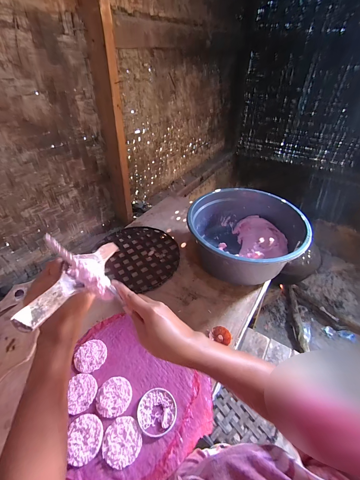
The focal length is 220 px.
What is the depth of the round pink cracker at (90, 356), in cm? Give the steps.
Endpoints: (89, 340), (89, 373)
Real size: about 9.1 cm
Size in pixels = 373 - 340 = 33 px
Distance from the camera = focal length * real size / size in pixels = 220 * 9.1 / 33 = 60.7 cm
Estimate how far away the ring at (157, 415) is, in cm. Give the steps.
Endpoints: (156, 387), (156, 438)
Real size: about 11.6 cm
Size in pixels = 438 - 387 = 51 px
Distance from the camera = focal length * real size / size in pixels = 220 * 11.6 / 51 = 50.0 cm
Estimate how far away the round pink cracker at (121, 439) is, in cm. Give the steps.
Endpoints: (121, 416), (121, 469)
Real size: about 11.3 cm
Size in pixels = 469 - 416 = 53 px
Distance from the camera = focal length * real size / size in pixels = 220 * 11.3 / 53 = 46.9 cm
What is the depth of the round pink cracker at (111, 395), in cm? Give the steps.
Endpoints: (114, 376), (114, 418)
Real size: about 10.0 cm
Size in pixels = 418 - 376 = 42 px
Distance from the camera = focal length * real size / size in pixels = 220 * 10.0 / 42 = 52.4 cm
